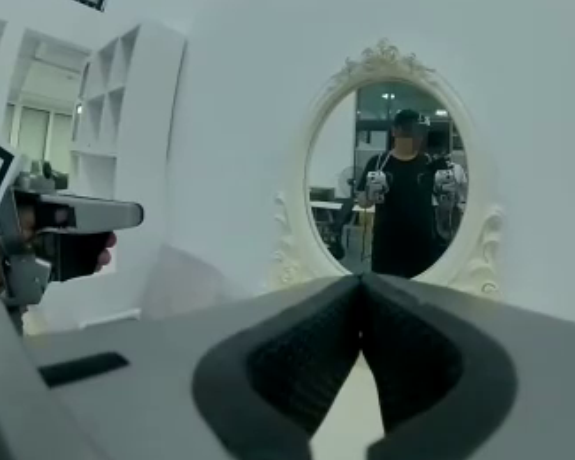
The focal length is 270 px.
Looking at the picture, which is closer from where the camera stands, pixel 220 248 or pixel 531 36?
pixel 531 36

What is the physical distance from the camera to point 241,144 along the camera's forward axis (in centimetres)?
87.8

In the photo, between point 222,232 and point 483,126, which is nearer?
point 483,126

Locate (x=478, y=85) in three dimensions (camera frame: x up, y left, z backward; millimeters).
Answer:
(316, -436, -446)

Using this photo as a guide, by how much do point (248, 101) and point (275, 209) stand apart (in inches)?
14.55

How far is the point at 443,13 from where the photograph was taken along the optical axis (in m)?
0.442

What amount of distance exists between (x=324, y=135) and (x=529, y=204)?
0.563 m

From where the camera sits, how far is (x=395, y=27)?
20.41 inches

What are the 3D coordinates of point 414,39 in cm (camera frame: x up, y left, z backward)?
(47.0, -30.6, -49.9)

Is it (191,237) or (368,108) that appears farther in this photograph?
(191,237)

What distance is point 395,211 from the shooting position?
64.8 cm

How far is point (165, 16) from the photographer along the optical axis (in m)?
1.078

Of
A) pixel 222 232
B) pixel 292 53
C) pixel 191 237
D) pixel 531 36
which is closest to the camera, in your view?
pixel 531 36

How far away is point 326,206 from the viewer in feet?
2.470

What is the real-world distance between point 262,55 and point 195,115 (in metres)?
0.380

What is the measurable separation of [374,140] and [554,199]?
472mm

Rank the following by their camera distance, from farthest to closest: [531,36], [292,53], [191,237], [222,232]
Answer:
[191,237] > [222,232] > [292,53] > [531,36]

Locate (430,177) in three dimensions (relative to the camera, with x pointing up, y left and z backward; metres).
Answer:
(0.114, -0.343, -0.577)

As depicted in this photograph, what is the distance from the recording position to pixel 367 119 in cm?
63.4

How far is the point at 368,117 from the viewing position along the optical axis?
24.83 inches

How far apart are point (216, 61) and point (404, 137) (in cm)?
77.7

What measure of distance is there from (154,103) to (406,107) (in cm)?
106.9

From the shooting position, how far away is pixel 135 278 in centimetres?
123.2
